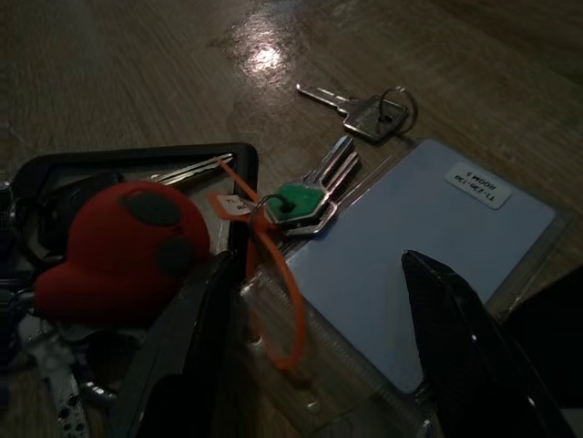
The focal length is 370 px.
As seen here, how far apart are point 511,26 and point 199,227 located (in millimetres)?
209

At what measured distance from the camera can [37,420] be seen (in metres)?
0.105

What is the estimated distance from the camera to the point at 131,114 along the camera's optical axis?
0.184 metres

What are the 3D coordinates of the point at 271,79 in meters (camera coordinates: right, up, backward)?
(-0.011, 0.073, -0.191)

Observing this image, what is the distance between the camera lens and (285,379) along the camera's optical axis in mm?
103

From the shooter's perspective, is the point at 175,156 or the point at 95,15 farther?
the point at 95,15

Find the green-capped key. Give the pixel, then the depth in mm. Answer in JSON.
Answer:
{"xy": [305, 200], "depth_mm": 126}

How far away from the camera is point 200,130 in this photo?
0.173 m

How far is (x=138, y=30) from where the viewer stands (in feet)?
0.757

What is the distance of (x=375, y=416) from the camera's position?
0.311ft

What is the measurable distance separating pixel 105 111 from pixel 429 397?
190 millimetres

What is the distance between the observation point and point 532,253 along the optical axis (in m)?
0.116

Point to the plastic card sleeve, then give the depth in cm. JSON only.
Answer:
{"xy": [378, 283], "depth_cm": 11.2}

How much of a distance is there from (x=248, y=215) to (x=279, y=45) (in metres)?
0.130

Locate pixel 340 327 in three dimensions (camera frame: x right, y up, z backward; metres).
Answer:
(0.014, -0.031, -0.106)

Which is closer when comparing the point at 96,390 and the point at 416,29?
the point at 96,390

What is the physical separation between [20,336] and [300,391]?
8.5 cm

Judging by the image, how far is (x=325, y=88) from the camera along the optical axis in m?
0.184

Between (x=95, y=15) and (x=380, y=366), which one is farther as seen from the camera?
(x=95, y=15)
